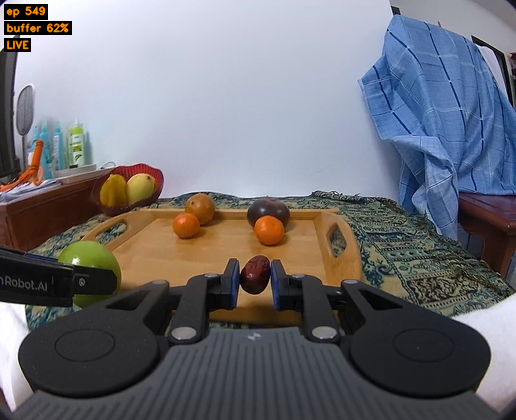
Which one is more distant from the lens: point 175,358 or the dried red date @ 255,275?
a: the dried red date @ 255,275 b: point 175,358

a

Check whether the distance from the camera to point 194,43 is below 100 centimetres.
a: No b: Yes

b

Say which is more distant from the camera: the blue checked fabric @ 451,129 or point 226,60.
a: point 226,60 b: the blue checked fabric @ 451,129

a

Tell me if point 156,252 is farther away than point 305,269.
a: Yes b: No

a

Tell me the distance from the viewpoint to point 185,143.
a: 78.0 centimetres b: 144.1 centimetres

a

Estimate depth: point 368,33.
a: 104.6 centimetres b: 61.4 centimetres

b

